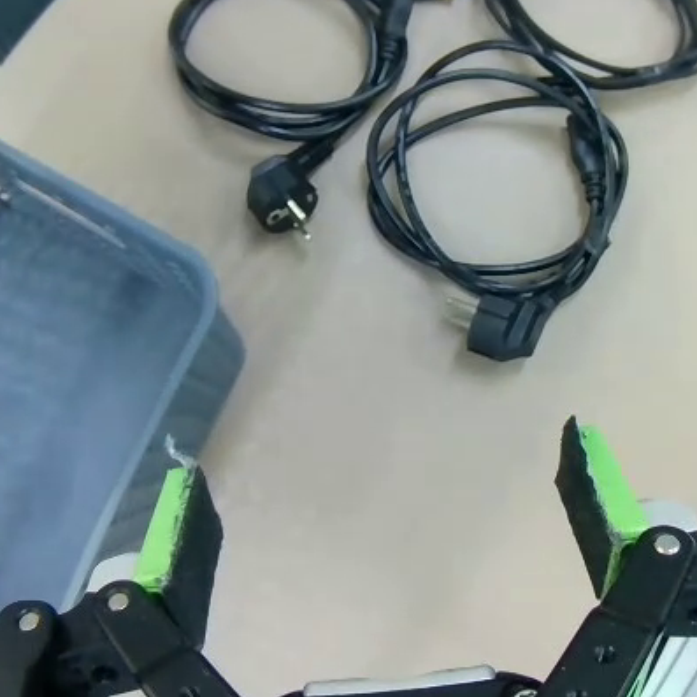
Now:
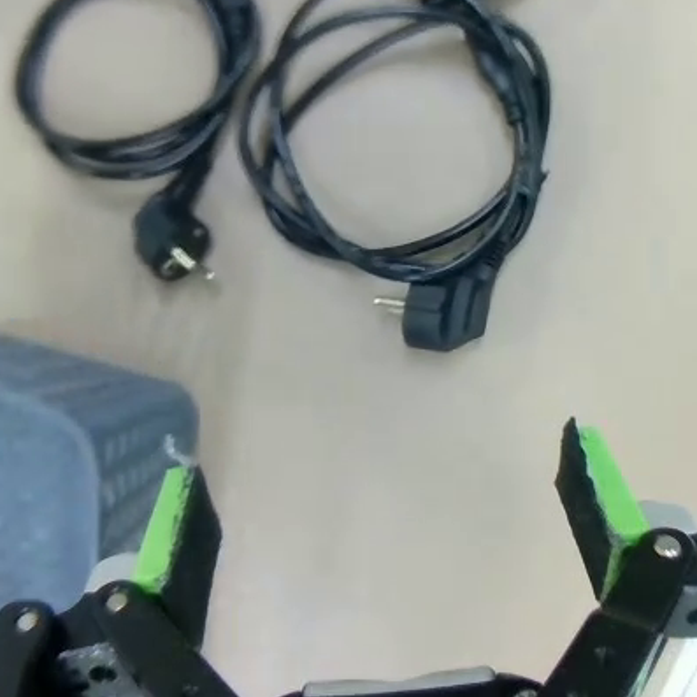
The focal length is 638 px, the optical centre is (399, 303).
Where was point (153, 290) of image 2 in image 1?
[244, 238]
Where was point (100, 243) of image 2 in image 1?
[202, 182]
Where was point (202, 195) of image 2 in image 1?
[318, 172]
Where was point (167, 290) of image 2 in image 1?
[257, 242]
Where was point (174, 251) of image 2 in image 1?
[289, 203]
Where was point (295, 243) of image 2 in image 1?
[386, 238]
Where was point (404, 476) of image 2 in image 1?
[423, 471]
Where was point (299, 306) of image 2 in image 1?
[373, 292]
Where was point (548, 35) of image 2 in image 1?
[630, 144]
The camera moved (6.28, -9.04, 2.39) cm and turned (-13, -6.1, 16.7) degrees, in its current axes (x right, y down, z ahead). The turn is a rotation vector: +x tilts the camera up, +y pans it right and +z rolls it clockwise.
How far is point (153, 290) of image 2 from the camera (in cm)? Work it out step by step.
Match in image 1: (244, 238)
Lens distortion: too large to triangulate
Depth by eye ≈ 33.9 cm
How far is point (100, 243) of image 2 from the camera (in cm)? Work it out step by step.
Match in image 1: (202, 182)
Lens distortion: too large to triangulate
Depth by eye ≈ 34.2 cm
